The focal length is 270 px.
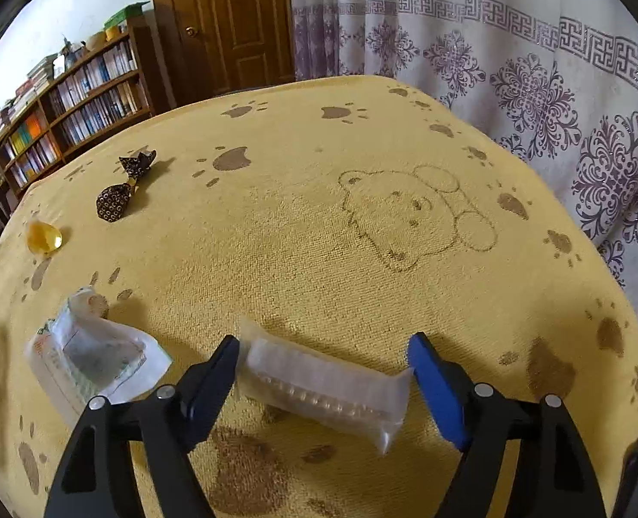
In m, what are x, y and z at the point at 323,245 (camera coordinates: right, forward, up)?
(0.002, 0.158, 0.008)

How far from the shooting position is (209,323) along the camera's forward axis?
130 mm

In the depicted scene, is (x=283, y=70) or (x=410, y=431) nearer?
(x=410, y=431)

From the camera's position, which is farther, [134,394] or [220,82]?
[220,82]

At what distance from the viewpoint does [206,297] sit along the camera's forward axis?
5.48 inches

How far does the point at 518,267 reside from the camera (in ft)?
0.457

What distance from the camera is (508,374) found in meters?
0.100

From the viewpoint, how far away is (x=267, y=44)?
45.51 inches

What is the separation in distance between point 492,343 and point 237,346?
12.6 centimetres

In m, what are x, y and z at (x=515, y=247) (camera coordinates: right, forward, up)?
(0.138, 0.149, 0.009)

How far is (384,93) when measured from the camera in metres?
0.334

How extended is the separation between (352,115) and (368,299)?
0.778 ft

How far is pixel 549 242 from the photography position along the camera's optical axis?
0.484ft

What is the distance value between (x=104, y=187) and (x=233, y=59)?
148.3cm

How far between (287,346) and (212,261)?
73mm

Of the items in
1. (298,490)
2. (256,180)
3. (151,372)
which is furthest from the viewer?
(256,180)

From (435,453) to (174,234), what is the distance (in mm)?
206

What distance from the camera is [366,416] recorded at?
91mm

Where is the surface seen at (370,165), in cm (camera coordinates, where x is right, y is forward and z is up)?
(4.2, 20.9, 7.8)

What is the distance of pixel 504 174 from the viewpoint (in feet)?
0.666

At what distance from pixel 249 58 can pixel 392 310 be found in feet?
5.560

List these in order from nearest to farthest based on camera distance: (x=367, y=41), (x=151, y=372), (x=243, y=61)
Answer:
(x=151, y=372) < (x=367, y=41) < (x=243, y=61)
